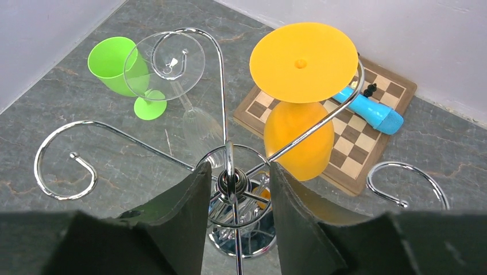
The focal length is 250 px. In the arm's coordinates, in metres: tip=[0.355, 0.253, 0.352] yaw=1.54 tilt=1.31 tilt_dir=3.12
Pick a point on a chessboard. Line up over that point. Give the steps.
Chessboard: at (360, 142)
Going straight down, the gripper lands at: (241, 174)
Offset right in the picture: about 0.226 m
Offset up in the picture: about 0.144 m
Picture right, in the arm's axes = (cos(yaw), sin(yaw)) = (cos(1.54), sin(1.54)) = (0.031, 1.000)
Picture up, in the arm's axes = (-sin(yaw), cos(yaw)) = (-1.000, 0.031)
Move = offset right * picture right + offset up * picture up = 0.226 * (0.031, 1.000) + 0.144 * (-1.000, 0.031) = (-0.137, 0.230) m
Goal = tip + move = (0.355, 0.253) + (-0.137, 0.230) = (0.218, 0.483) m
Distance to move = sqrt((-0.137)^2 + 0.230^2) = 0.268 m
Lined up before the move (within 0.02 m)? 0.268 >= 0.02, so no
